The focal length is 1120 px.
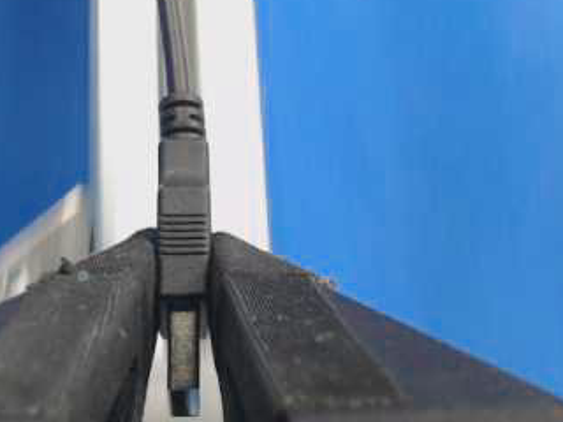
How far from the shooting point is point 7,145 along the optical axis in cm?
21.8

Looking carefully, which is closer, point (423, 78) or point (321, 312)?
point (321, 312)

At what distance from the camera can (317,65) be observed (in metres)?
0.24

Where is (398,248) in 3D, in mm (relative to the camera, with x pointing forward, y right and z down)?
(229, 23, 8)

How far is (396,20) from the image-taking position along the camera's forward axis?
0.26 metres

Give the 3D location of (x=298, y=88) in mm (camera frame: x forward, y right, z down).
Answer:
(241, 4, -26)

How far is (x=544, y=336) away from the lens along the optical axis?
8.97 inches

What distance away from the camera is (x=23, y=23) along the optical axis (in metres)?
0.23

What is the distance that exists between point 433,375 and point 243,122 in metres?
0.12

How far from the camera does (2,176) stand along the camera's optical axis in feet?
0.70

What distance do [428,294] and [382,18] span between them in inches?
2.62

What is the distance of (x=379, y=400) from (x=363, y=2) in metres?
0.19

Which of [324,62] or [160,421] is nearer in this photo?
[160,421]

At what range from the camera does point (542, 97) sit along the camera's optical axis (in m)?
0.26

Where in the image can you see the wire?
[185,236]

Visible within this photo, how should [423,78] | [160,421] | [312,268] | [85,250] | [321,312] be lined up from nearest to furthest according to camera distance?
[321,312], [160,421], [85,250], [312,268], [423,78]

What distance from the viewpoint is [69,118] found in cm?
22.4

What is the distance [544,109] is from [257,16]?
6.6 cm
